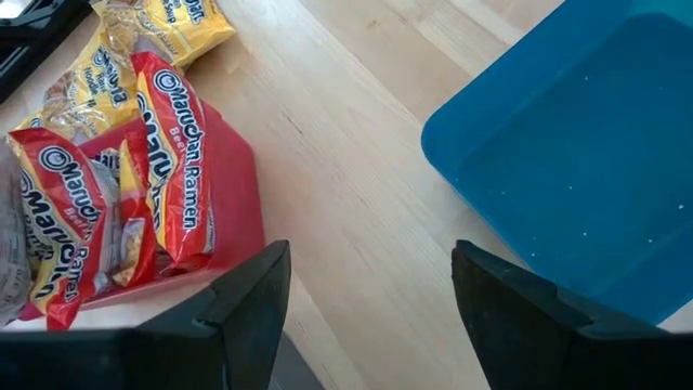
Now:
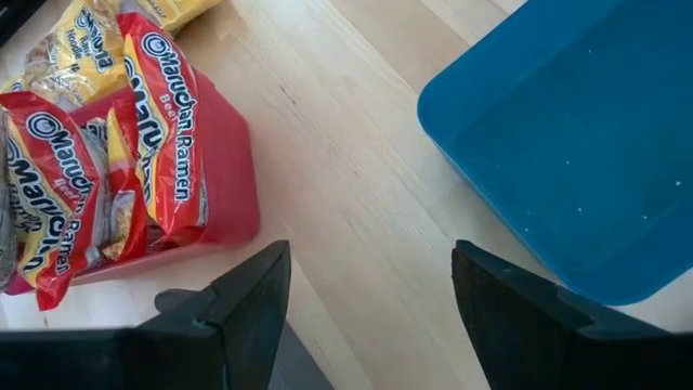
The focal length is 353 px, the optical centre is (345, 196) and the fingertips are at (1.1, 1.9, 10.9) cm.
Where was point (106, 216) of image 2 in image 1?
[115, 243]
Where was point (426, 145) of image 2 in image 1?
[430, 174]
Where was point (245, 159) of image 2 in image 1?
[251, 187]
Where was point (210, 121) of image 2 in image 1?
[217, 151]
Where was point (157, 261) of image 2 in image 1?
[166, 287]
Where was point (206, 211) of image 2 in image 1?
[213, 238]
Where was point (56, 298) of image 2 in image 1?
[65, 324]
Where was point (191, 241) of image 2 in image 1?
[198, 267]
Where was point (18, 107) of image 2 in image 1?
[32, 142]
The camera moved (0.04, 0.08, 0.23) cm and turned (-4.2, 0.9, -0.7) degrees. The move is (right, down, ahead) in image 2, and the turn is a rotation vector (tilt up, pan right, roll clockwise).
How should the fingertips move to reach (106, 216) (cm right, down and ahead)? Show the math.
Match in image 1: (115, 243)
Lens distortion: small
Without the rotation = (115, 243) rotated by (4.2, -0.9, 0.7) degrees = (108, 214)
Parallax in x = 108 - 106 = 2 px, too small to triangulate
Estimated depth ≈ 21.1 cm
Right of the camera = (x - centre x) * depth / focal length = (106 - 345) * 21.1 / 353 = -14.3 cm
Down from the camera = (y - centre y) * depth / focal length = (216 - 196) * 21.1 / 353 = 1.2 cm
From the fingertips = (right, down, depth) - fingertips = (-14.3, 1.2, 21.1) - (1.1, 1.9, 10.9) = (-15.4, -0.7, 10.2) cm
Between the fingers? no
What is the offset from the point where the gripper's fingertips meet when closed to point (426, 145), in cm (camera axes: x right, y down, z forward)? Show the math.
Match in image 1: (430, 174)
Lens distortion: small
Without the rotation = (430, 174) rotated by (4.2, -0.9, 0.7) degrees = (425, 149)
Parallax in y = 149 - 145 = 4 px, too small to triangulate
Estimated depth ≈ 23.9 cm
Right of the camera = (x - centre x) * depth / focal length = (426 - 345) * 23.9 / 353 = 5.5 cm
Down from the camera = (y - centre y) * depth / focal length = (145 - 196) * 23.9 / 353 = -3.5 cm
From the fingertips = (right, down, depth) - fingertips = (5.5, -3.5, 23.9) - (1.1, 1.9, 10.9) = (4.4, -5.4, 13.0) cm
Between the fingers? no
